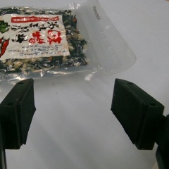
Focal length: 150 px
What distance separates the spot at [101, 73] from the camera? [inches]
=> 8.9 in.
What depth does the camera see the bag at [19, 42] at? [inches]
=> 7.9 in.
quick check: the spot at [67, 125] or the spot at [142, 33] closer to cam?
=> The spot at [67, 125].
Tell me which of the spot at [25, 17] and the spot at [62, 158] is more distant from the lens.
=> The spot at [25, 17].
How far away does the spot at [65, 43] sit from the point where this was shot? [inches]
=> 8.6 in.
